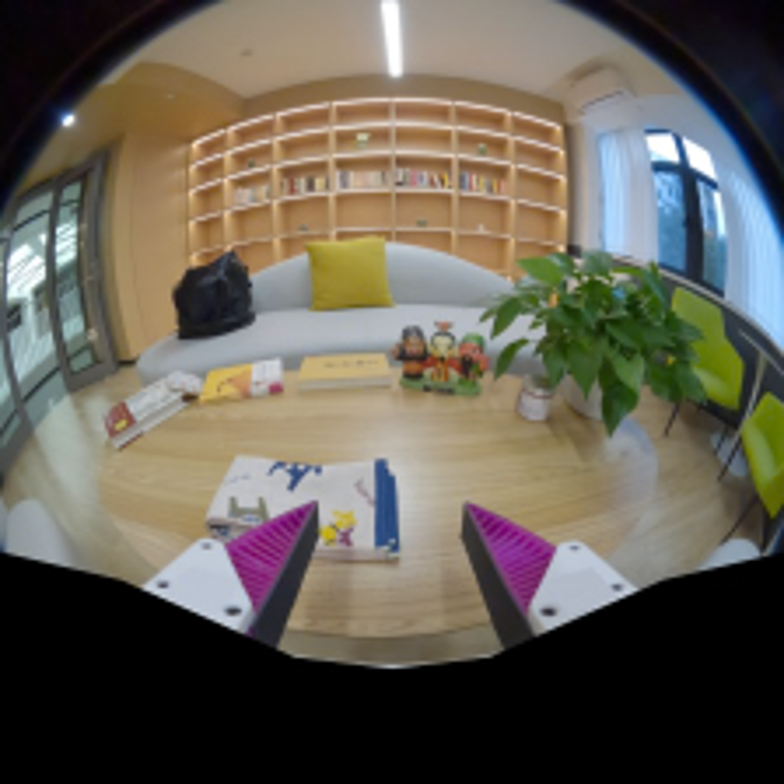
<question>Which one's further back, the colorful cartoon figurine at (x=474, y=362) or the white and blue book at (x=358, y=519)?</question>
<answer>The colorful cartoon figurine</answer>
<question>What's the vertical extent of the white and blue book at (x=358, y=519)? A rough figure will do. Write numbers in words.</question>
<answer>Three centimetres</answer>
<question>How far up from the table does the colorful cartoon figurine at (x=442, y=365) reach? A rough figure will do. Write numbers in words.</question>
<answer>Thirteen centimetres</answer>
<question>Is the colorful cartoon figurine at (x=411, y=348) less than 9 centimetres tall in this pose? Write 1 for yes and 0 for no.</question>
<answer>0</answer>
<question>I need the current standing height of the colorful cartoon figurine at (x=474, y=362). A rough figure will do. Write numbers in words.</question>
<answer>Eleven centimetres</answer>
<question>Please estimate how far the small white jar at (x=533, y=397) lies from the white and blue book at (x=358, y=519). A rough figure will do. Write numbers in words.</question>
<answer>Thirty-nine centimetres</answer>
